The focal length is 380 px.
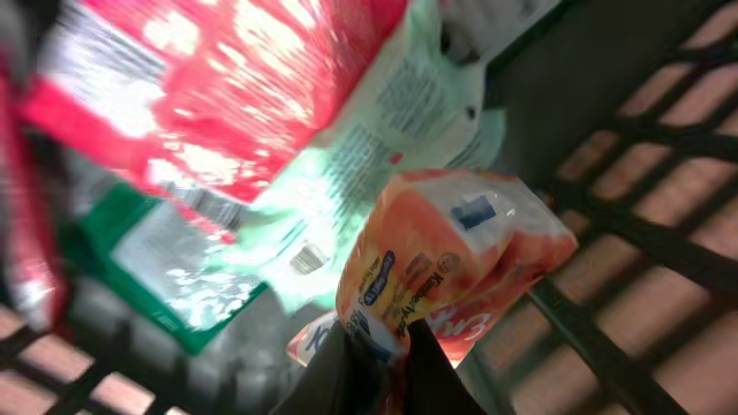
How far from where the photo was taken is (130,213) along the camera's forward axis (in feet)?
0.56

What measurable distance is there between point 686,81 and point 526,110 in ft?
0.18

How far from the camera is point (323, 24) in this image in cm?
12.3

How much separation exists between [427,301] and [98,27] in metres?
0.14

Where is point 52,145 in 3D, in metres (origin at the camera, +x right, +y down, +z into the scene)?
(-0.136, -0.026, 0.157)

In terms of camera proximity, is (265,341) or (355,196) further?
(265,341)

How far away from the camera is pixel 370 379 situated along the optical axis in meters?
0.08

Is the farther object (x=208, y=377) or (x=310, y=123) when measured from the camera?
(x=208, y=377)

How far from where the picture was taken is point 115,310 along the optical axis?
19.0 centimetres

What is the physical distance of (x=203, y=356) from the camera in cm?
20.9

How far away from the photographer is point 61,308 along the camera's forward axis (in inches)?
7.06

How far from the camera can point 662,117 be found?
0.453ft

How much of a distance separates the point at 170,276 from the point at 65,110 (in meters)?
0.09

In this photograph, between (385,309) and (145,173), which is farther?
(145,173)

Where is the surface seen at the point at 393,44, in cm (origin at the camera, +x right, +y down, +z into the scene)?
(0.8, -5.6, 12.9)

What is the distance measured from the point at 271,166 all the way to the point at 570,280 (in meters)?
0.11

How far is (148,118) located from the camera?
136mm
